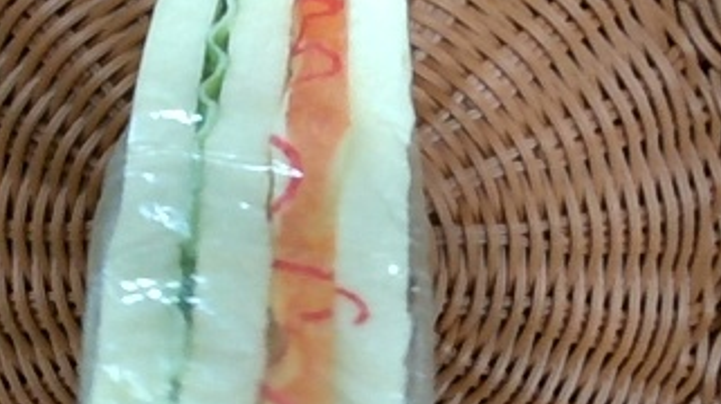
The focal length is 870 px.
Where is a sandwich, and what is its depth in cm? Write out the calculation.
Position in the image: (252, 333)
Edges: (87, 306), (428, 348)
Size in pixels = √((428 − 87)² + (348 − 306)²) = 344 px
Physical size ≈ 5.7 cm
Distance = focal length × physical size / size in pixels = 870 × 5.7 / 344 = 14.4 cm
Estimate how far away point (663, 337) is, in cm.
21.9
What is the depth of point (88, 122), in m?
0.211
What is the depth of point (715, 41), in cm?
20.0
